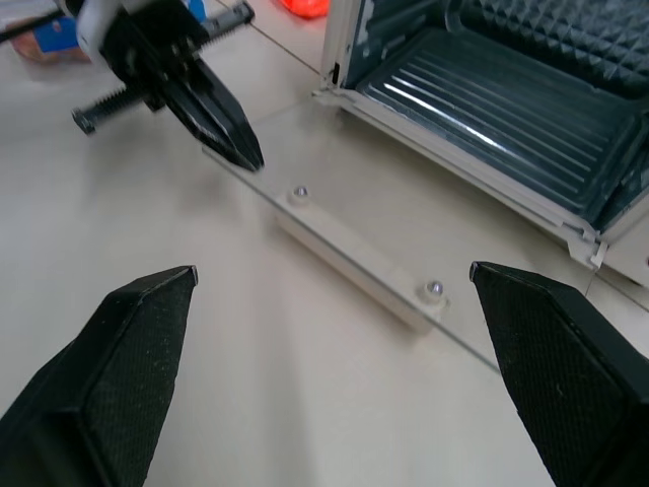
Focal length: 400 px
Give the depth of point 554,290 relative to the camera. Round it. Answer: 0.07 m
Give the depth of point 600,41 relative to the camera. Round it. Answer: 0.36 m
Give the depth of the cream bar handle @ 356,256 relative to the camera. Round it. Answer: 0.25 m
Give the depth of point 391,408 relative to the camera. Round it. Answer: 0.22 m
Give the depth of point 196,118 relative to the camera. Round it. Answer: 0.24 m
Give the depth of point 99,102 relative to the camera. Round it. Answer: 0.23 m
